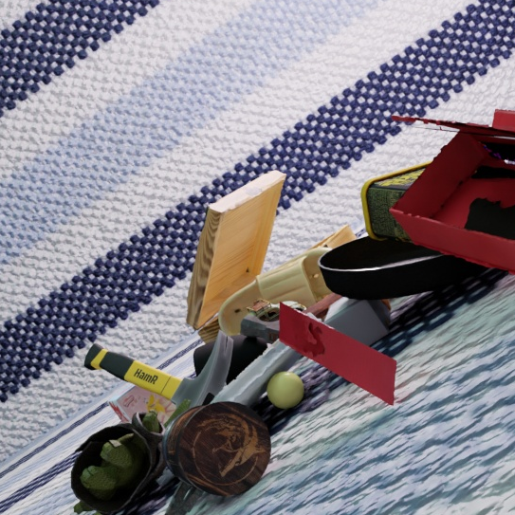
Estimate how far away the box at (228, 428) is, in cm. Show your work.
Endpoints: (316, 321), (174, 475)
Real span ≈ 23.8 cm
Span in the image = √((316 − 174)² + (475 − 321)²) = 209 px
Focal length ≈ 870 px
Depth = focal length × real span / span in the image = 870 × 23.8 / 209 = 99.1 cm
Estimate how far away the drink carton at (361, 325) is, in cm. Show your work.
Endpoints: (333, 303), (388, 332)
Real span ≈ 7.4 cm
Span in the image = √((388 − 333)² + (332 − 303)²) = 62 px
Depth = focal length × real span / span in the image = 870 × 7.4 / 62 = 103.8 cm
